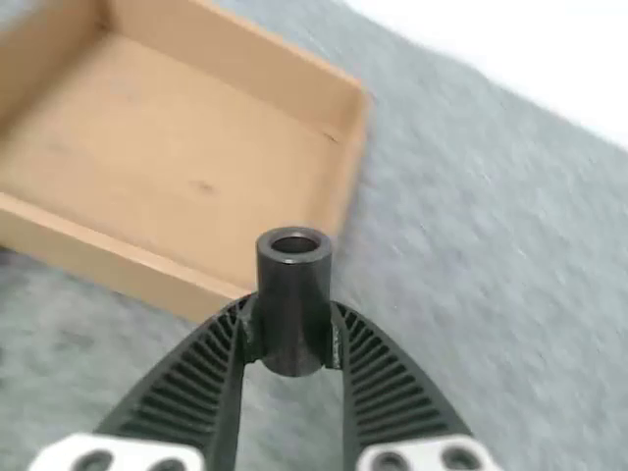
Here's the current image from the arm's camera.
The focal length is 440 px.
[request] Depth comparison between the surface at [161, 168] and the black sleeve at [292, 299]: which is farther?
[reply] the surface at [161, 168]
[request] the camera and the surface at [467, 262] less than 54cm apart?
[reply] yep
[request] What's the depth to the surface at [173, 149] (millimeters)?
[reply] 264mm
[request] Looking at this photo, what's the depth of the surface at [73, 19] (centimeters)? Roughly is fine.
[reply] 26cm
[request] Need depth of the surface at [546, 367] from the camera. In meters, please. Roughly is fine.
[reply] 0.29m
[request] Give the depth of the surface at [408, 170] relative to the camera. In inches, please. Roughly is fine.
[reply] 14in
